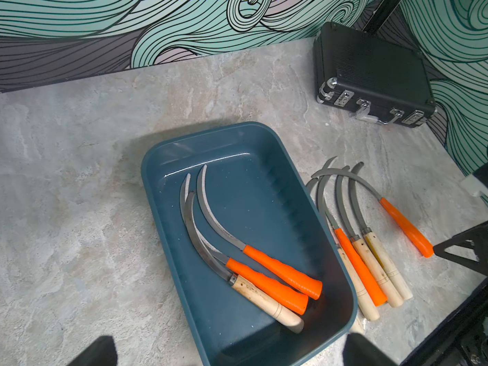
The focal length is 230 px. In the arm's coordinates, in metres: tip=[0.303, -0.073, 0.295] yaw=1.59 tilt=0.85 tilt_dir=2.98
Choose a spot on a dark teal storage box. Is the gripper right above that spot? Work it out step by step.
Dark teal storage box: at (210, 133)
Going straight down, the gripper lands at: (193, 313)
Error right in the image: about 0.011 m
Error up in the image: about 0.261 m
Image right, in the arm's axes = (cos(yaw), sin(yaw)) = (cos(1.59), sin(1.59)) = (-0.019, 1.000)
Image up, in the arm's axes = (-sin(yaw), cos(yaw)) = (-1.000, -0.019)
Move = error right * image right + error up * image up = 0.011 * (-0.019, 1.000) + 0.261 * (-1.000, -0.019) = (-0.261, 0.006) m
Target = tip + move = (0.303, -0.073) + (-0.261, 0.006) = (0.042, -0.067) m
Distance to move = sqrt((-0.261)^2 + 0.006^2) = 0.261 m
Lined up (within 0.02 m)? 0.261 >= 0.02, so no
